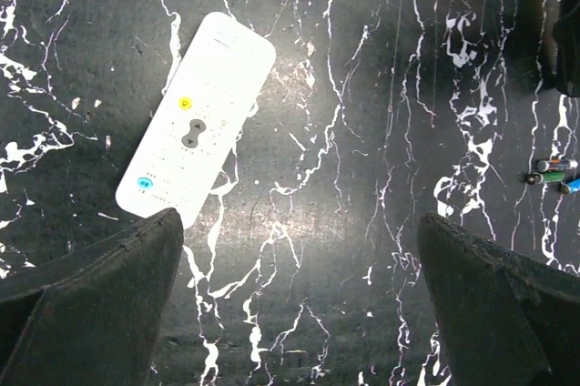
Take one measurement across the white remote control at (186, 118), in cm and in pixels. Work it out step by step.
Physical span ≈ 4.8 cm
Opposite edges: (160, 105), (234, 142)
Span in pixels = √((234 − 160)² + (142 − 105)²) = 83 px
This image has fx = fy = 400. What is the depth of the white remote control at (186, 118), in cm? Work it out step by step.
Depth = focal length × physical span / span in pixels = 400 × 4.8 / 83 = 23.1 cm
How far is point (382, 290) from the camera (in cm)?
33.1
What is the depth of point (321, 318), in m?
0.31
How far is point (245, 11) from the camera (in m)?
0.26
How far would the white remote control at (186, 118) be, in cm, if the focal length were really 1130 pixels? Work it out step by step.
Depth = focal length × physical span / span in pixels = 1130 × 4.8 / 83 = 65.3 cm
